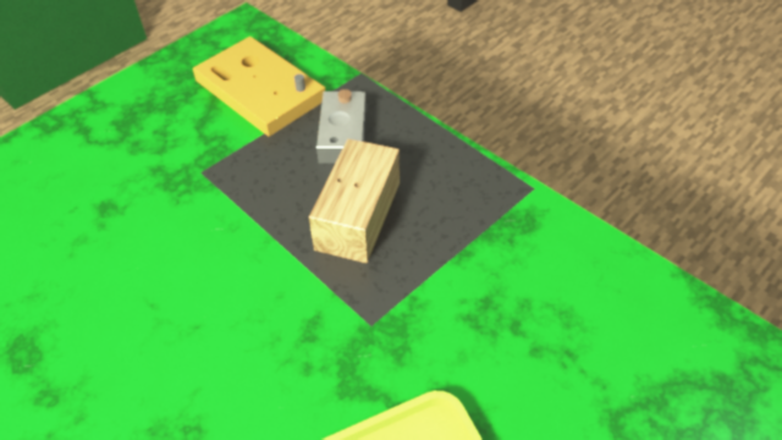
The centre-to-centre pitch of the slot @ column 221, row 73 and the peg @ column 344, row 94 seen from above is 18.6 centimetres.
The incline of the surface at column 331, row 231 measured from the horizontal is 90°.
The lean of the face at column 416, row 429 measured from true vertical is 90°.
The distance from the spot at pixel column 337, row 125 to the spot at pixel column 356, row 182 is 14.2 centimetres.
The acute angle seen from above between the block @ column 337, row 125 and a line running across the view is 89°.
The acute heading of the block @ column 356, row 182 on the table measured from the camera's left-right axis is 73°.
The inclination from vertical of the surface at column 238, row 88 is 90°.
